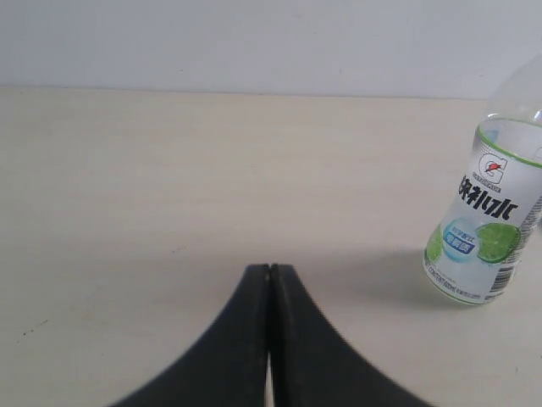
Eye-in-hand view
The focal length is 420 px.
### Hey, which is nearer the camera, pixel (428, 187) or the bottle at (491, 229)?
the bottle at (491, 229)

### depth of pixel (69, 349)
28.5 centimetres

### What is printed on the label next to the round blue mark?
A green citrus slice, like a lime, is next to the blue mark.

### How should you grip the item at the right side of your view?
Grip it gently around its sides, without squeezing hard enough to crush the plastic.

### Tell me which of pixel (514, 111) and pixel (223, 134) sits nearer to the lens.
pixel (514, 111)

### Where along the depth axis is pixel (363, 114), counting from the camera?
63.7 centimetres

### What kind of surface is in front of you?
A light, wood-toned tabletop

